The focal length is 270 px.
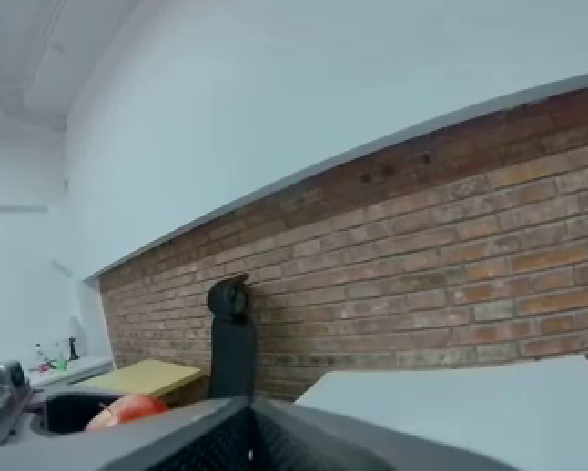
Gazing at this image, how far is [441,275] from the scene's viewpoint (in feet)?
2.418

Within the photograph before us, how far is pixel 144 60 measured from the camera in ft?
4.294

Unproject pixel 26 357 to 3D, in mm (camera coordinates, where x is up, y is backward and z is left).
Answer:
(-817, -1313, 1887)

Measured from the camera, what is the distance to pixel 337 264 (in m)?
0.901

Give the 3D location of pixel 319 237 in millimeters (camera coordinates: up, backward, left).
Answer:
(-5, -938, -87)

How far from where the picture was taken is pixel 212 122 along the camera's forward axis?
1.016 m

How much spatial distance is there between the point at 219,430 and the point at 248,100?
39.92 inches

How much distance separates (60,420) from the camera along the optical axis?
15.9cm

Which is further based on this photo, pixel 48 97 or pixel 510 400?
pixel 48 97

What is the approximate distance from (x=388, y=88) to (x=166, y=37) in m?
1.214

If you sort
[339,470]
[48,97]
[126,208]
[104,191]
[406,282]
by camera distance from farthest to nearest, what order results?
[48,97] → [104,191] → [126,208] → [406,282] → [339,470]

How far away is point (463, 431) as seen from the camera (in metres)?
0.426

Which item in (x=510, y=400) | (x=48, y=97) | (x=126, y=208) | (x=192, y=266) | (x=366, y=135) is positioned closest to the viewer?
(x=510, y=400)

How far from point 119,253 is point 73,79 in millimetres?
1626

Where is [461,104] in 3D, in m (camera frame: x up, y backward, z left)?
(0.320, -0.597, -0.402)

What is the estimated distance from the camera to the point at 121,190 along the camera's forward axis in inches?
55.21

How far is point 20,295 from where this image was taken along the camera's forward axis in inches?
56.53

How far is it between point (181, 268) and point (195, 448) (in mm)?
1364

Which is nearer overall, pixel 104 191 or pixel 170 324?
pixel 170 324

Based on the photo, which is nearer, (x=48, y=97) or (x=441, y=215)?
(x=441, y=215)

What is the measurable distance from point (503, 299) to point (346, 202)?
53.7 centimetres

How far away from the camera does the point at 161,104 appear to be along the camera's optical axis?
1.202m

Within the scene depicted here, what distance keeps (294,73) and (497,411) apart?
104.8 centimetres
